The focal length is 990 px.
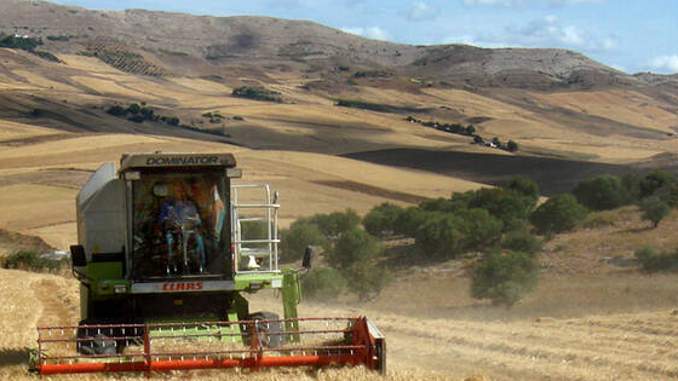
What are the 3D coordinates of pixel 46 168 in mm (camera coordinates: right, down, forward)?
(-18315, -1357, 62368)

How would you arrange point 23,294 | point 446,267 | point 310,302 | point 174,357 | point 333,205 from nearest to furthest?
point 174,357 < point 23,294 < point 310,302 < point 446,267 < point 333,205

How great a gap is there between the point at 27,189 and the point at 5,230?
8.62 meters

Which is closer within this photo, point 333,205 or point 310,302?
point 310,302

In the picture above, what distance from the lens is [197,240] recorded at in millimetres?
13117

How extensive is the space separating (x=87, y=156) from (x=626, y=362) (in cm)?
5677

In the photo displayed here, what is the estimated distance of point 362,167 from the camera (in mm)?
75409

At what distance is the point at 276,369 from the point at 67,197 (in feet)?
151

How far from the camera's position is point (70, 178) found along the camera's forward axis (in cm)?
5856

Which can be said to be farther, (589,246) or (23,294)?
(589,246)

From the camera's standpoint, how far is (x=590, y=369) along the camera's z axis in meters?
14.2

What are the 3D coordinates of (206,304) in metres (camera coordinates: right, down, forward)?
(-1.80, 1.55, 13.42)

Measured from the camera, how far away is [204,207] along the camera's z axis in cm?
1317

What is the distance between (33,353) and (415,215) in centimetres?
3837

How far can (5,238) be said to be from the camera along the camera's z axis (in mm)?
47430

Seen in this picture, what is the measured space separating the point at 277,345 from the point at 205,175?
256cm

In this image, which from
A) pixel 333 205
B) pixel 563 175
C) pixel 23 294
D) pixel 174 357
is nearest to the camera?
pixel 174 357

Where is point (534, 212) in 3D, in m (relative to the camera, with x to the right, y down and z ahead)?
(9.82, 1.09, 49.23)

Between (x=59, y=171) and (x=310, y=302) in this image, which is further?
(x=59, y=171)

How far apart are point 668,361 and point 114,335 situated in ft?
27.4

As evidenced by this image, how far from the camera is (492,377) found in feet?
45.1

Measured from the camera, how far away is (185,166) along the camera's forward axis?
12.9 metres

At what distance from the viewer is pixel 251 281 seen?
12953mm
